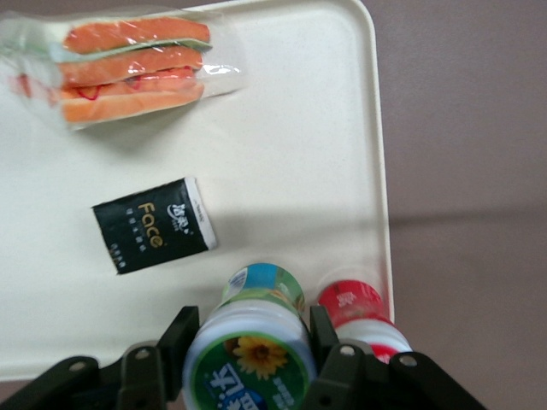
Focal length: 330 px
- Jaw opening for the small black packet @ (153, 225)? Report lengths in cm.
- ~7.3 cm
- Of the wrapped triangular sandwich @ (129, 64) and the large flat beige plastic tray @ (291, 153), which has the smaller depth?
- the wrapped triangular sandwich
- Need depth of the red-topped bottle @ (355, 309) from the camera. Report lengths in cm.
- ~21.4 cm
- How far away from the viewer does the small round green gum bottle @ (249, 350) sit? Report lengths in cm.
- ~12.3 cm
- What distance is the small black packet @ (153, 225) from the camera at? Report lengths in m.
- ~0.234 m
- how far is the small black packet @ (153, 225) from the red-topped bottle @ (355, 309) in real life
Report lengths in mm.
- ~150 mm
